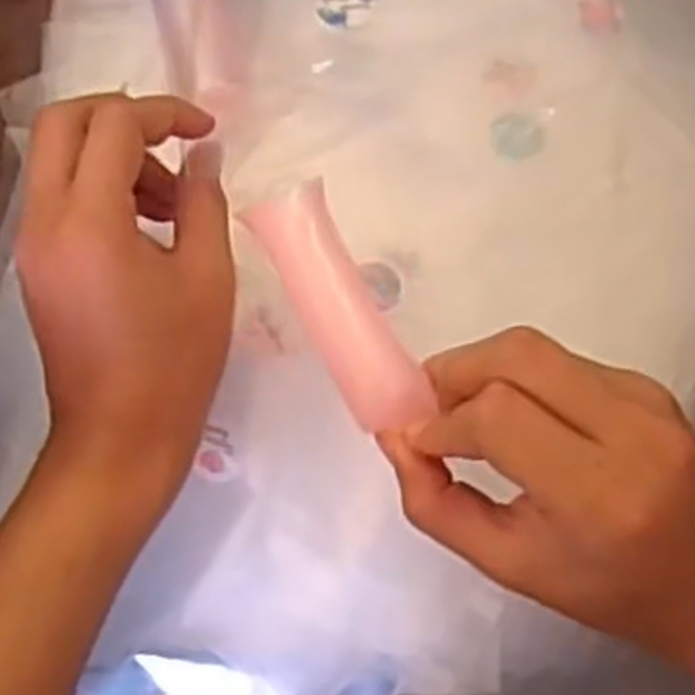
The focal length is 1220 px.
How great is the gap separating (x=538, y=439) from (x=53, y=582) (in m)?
0.163

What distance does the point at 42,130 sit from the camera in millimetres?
412

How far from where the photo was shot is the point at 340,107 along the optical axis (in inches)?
19.07

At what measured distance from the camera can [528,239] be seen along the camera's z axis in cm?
48.8

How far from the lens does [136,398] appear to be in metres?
0.403

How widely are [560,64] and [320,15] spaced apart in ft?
0.331

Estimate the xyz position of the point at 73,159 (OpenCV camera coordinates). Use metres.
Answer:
(-0.092, -0.063, 0.408)

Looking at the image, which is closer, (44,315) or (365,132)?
(44,315)

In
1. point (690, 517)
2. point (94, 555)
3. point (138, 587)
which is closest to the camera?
point (690, 517)

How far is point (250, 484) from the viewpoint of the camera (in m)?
0.472

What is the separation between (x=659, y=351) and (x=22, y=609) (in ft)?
0.865

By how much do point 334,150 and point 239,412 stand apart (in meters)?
0.109

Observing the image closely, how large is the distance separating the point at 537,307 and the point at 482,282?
0.024 m

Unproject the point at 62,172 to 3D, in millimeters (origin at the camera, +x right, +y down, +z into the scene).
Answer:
(-96, -59, 406)

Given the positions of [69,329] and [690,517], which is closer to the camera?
[690,517]

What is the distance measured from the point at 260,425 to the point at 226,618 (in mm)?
75

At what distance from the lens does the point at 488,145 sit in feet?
1.612

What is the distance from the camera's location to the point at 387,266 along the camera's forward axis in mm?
477

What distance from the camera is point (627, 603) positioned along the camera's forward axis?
14.07 inches

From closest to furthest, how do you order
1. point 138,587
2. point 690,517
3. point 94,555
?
point 690,517
point 94,555
point 138,587

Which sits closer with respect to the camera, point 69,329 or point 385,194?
point 69,329

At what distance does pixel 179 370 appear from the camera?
407 millimetres

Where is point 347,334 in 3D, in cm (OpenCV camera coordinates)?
(0.0, -0.4, 39.2)
